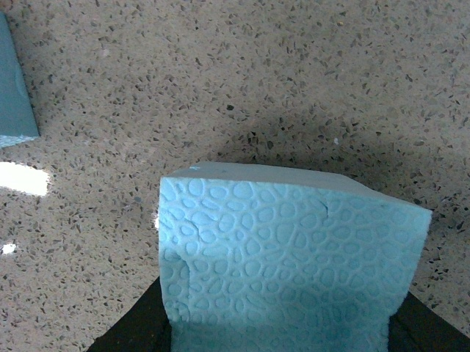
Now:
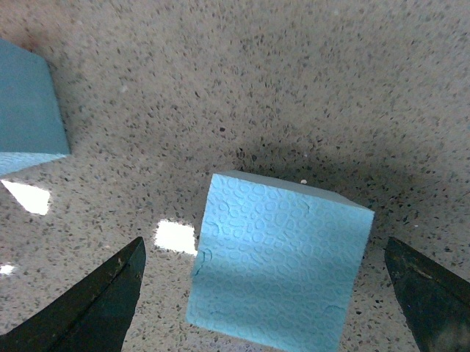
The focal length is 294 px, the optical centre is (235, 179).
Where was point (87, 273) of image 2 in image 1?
[63, 281]
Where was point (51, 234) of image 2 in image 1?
[18, 234]
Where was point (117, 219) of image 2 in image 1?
[99, 218]
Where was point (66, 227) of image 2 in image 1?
[37, 226]
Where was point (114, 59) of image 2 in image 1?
[92, 14]
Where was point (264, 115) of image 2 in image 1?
[285, 90]
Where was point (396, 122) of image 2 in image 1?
[456, 101]
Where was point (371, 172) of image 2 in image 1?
[419, 166]
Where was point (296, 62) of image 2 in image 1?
[328, 20]
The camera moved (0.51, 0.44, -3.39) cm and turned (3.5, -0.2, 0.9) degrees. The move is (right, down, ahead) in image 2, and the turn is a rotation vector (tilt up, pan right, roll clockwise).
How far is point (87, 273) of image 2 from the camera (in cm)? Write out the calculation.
In image 1: (63, 281)
Lens distortion: small
Corrected for the turn = (63, 281) rotated by (-3.5, 0.2, -0.9) degrees = (62, 304)
Parallax in y = 304 - 273 = 31 px
Pixels from centre = 304 - 179 = 125 px
Depth = (focal length × move down - pixels from centre × move ahead) / parallax = (294 × 0.44 - 125 × (-3.39)) / 31 = (129.36 - (-423.75)) / 31 = 553.11 / 31 = 17.8 cm
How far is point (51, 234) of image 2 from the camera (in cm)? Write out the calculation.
In image 1: (18, 234)
Lens distortion: small
Corrected for the turn = (18, 234) rotated by (-3.5, 0.2, -0.9) degrees = (18, 256)
Parallax in x = 18 - 51 = -33 px
Pixels from centre = 18 - 235 = -217 px
Depth = (focal length × move right - pixels from centre × move ahead) / parallax = (294 × 0.51 - (-217) × (-3.39)) / (-33) = (149.94 - 735.63) / (-33) = -585.69 / (-33) = 17.7 cm
